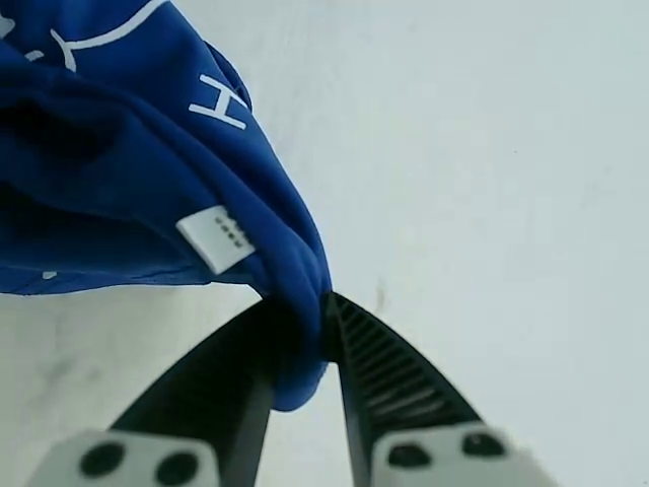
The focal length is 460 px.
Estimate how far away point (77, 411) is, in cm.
21.1
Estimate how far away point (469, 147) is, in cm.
27.9
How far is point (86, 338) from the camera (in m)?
0.211
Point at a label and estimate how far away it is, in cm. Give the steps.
Location: (215, 236)
Edges: (197, 213), (236, 263)
Size in the image = sqrt((236 - 197)**2 + (263 - 213)**2) = 63 px
Actual size ~ 1.7 cm
Distance = focal length * actual size / size in the image = 460 * 1.7 / 63 = 12.4 cm
